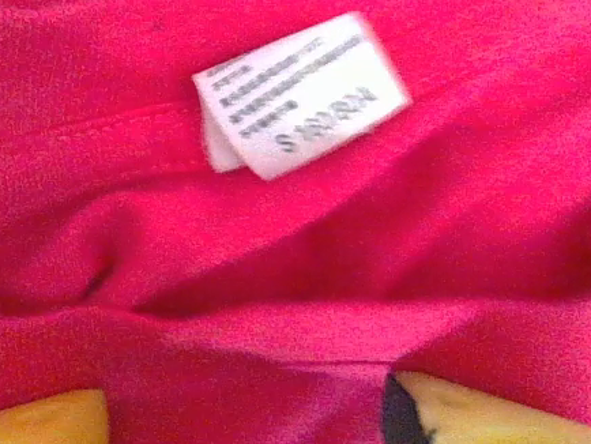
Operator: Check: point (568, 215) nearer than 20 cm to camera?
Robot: Yes
